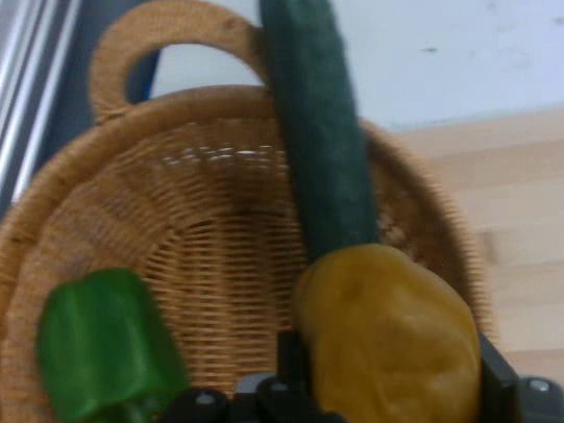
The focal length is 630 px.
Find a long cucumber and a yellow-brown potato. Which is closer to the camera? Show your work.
Long cucumber: at (319, 135), depth: about 27.3 cm
Yellow-brown potato: at (391, 349), depth: about 15.1 cm
Comparison: 15.1 < 27.3
Closer: yellow-brown potato
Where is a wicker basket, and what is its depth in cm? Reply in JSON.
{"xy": [202, 239], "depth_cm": 38.0}
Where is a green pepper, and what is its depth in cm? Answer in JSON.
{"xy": [107, 351], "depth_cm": 31.7}
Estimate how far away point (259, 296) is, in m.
0.37
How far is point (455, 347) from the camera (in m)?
0.15
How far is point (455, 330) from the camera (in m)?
0.15
